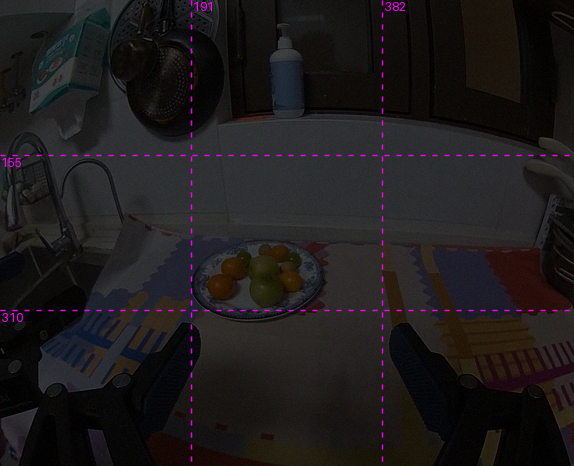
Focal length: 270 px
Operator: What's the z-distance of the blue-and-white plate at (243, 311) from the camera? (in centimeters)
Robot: 36.0
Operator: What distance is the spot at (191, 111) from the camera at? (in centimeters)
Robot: 42.6
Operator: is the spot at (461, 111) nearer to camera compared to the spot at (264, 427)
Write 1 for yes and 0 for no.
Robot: 0
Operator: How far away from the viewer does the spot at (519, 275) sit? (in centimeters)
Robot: 37.9
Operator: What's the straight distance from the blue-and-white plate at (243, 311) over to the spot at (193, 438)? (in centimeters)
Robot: 19.1
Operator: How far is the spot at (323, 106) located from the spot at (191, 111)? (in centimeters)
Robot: 25.0
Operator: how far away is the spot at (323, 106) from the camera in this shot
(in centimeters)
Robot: 48.2
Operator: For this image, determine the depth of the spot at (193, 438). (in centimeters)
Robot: 20.0
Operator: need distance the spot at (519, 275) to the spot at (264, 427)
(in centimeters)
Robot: 52.8
